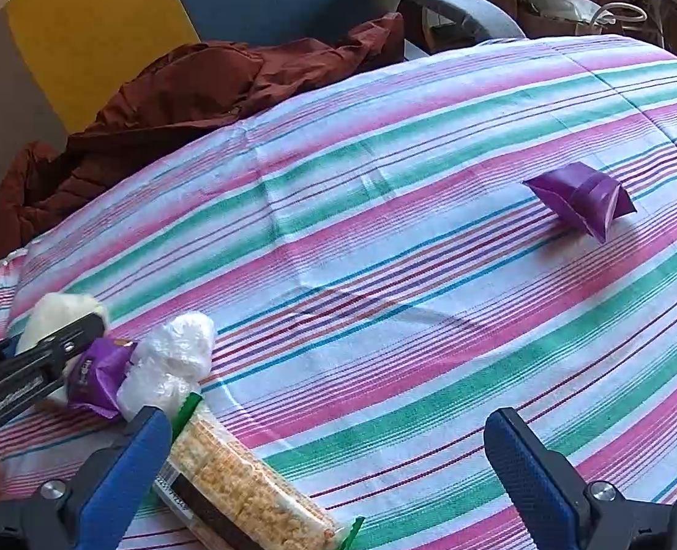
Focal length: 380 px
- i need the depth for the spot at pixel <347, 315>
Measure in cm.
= 19.6
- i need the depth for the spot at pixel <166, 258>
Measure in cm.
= 25.0
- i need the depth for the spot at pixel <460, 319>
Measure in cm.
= 18.0
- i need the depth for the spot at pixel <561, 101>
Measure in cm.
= 25.1
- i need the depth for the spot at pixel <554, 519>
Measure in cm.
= 6.1
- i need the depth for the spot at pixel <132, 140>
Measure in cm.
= 36.8
